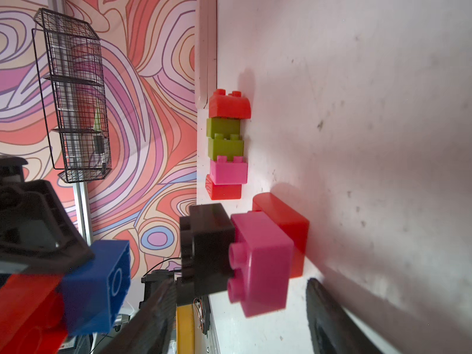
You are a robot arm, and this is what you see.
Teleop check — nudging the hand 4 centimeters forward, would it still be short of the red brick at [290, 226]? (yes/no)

No.

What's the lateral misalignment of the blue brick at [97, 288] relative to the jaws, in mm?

71 millimeters left.

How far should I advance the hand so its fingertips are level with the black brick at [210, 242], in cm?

Approx. 1.0 centimeters.

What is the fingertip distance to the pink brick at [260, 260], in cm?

Approx. 2.2 centimeters.

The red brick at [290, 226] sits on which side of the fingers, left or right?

Right.

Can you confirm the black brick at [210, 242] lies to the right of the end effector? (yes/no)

No.

